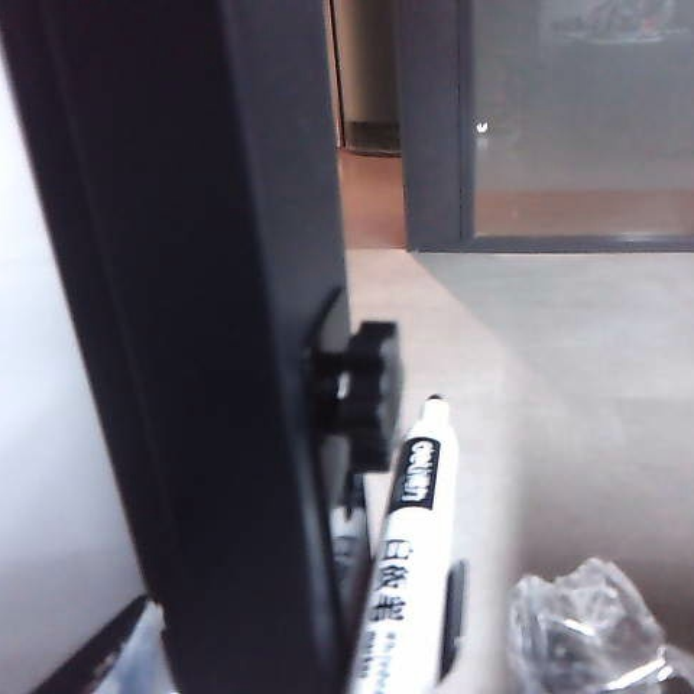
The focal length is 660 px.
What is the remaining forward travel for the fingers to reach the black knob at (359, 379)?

~0.6 inches

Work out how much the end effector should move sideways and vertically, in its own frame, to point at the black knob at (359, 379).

0.1 inches right and 1.1 inches up

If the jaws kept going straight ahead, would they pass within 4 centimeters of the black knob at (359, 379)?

Yes

